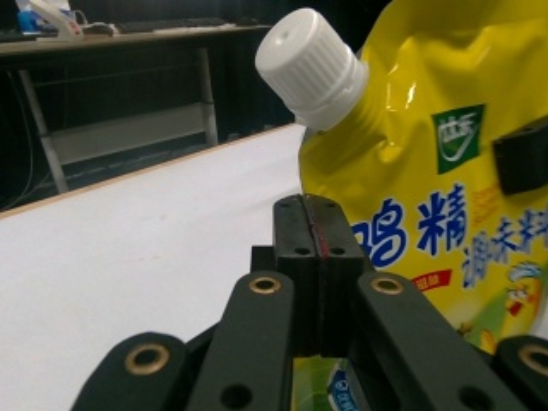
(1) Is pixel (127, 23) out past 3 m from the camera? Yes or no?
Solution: No.
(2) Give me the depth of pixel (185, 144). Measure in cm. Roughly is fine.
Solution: 183 cm.
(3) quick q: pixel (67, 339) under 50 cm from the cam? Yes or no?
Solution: Yes.
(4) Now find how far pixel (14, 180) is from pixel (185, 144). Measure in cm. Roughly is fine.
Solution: 75 cm.
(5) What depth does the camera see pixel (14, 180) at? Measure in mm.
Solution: 1548 mm.
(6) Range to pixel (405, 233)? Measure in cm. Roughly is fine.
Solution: 13 cm.
